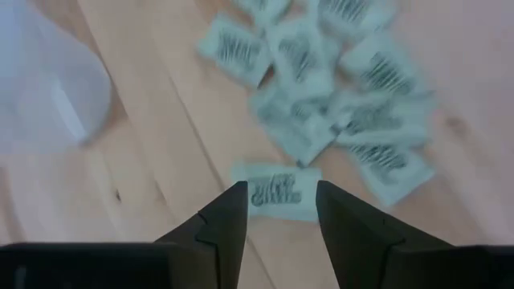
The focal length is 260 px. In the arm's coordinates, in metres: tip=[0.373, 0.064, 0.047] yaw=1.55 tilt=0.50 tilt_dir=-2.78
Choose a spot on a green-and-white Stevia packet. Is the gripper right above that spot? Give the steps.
Green-and-white Stevia packet: pixel (395, 169)
Where the gripper would land: (292, 183)
Gap right in the image ≈ 0.063 m
Gap up in the image ≈ 0.009 m
Image right, in the arm's axes = (cos(yaw), sin(yaw)) = (cos(1.55), sin(1.55)) = (0.021, 1.000)
Image up, in the arm's axes = (-sin(yaw), cos(yaw)) = (-1.000, 0.021)
Move = gap right × image right + gap up × image up = 0.063 × (0.021, 1.000) + 0.009 × (-1.000, 0.021) = (-0.008, 0.063) m
Goal = tip + move = (0.373, 0.064) + (-0.008, 0.063) = (0.365, 0.127) m
Length of the move = √((-0.008)² + 0.063²) = 0.064 m
Lined up (within 0.02 m)? 0.064 ≥ 0.02, so no
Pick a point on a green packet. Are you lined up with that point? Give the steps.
Green packet: pixel (230, 46)
Where the gripper would land: (292, 183)
Gap right in the image ≈ -0.044 m
Gap up in the image ≈ 0.098 m
Image right, in the arm's axes = (cos(yaw), sin(yaw)) = (cos(1.55), sin(1.55)) = (0.021, 1.000)
Image up, in the arm's axes = (-sin(yaw), cos(yaw)) = (-1.000, 0.021)
Move = gap right × image right + gap up × image up = -0.044 × (0.021, 1.000) + 0.098 × (-1.000, 0.021) = (-0.099, -0.042) m
Goal = tip + move = (0.373, 0.064) + (-0.099, -0.042) = (0.274, 0.022) m
Length of the move = √((-0.099)² + (-0.042)²) = 0.108 m
Lined up (within 0.02 m)? 0.108 ≥ 0.02, so no
